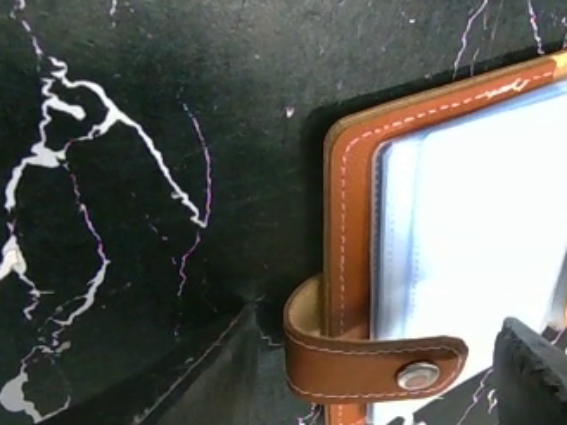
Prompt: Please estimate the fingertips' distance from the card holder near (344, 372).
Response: around 13 millimeters

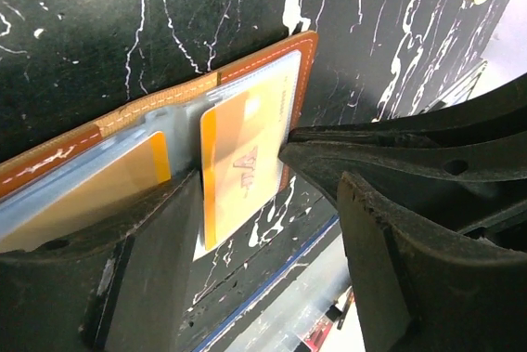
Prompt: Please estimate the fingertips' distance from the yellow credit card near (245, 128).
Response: around 22 millimeters

